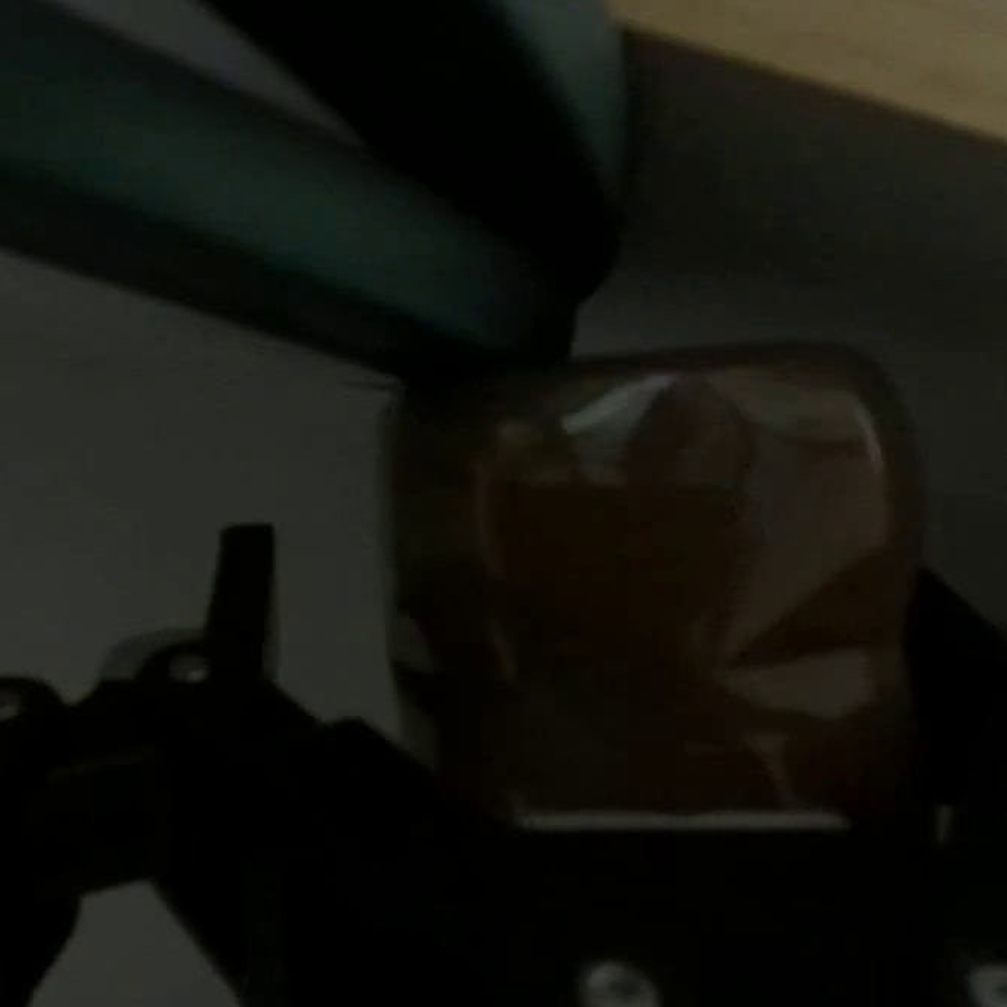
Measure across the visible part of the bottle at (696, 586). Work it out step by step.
Real size ≈ 6.0 cm
Endpoints: (388, 589), (913, 585)
Size in the image = sqrt((913 - 388)^2 + (589 - 585)^2) = 525 px
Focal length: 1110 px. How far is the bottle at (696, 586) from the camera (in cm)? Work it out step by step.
Depth = focal length * real size / size in the image = 1110 * 6.0 / 525 = 12.7 cm
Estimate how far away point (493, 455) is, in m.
0.131
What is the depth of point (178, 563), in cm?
34.6
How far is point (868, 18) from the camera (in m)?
0.111
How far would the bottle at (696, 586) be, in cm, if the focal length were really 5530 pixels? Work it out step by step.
Depth = focal length * real size / size in the image = 5530 * 6.0 / 525 = 63.2 cm
